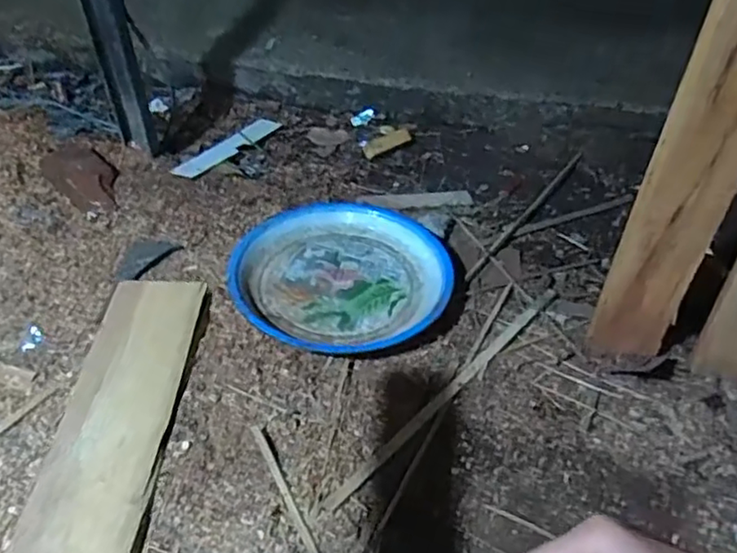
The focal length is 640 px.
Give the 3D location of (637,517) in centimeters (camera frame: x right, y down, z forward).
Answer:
(36.2, 32.5, 88.3)

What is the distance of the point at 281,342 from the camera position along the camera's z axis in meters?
1.03

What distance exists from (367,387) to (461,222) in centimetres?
48.0

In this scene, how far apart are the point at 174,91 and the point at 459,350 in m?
1.06

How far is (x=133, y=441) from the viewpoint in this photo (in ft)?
1.49

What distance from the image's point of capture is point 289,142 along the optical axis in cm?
160.2

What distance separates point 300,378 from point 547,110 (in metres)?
0.91

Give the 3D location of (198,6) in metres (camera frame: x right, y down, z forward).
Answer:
(-0.501, -0.796, 1.871)

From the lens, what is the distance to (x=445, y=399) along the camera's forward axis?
0.99 meters

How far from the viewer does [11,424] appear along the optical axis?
97.1cm

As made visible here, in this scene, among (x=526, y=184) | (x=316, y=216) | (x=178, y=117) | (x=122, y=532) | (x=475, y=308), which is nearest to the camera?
(x=122, y=532)

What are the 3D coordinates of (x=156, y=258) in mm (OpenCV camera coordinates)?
(-399, -35, 1190)

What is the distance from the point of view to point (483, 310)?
3.754 ft

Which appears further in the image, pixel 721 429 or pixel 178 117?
pixel 178 117

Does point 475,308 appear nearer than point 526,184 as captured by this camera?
Yes

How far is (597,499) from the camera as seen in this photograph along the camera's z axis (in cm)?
90.1

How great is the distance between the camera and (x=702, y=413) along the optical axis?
0.98 m

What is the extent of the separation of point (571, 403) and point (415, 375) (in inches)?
9.40

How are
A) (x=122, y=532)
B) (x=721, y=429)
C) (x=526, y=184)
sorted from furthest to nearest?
(x=526, y=184) → (x=721, y=429) → (x=122, y=532)

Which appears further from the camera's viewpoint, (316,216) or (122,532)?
(316,216)

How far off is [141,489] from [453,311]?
0.77m

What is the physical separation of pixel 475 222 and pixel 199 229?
1.867 feet

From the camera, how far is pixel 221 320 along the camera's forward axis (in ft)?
3.62
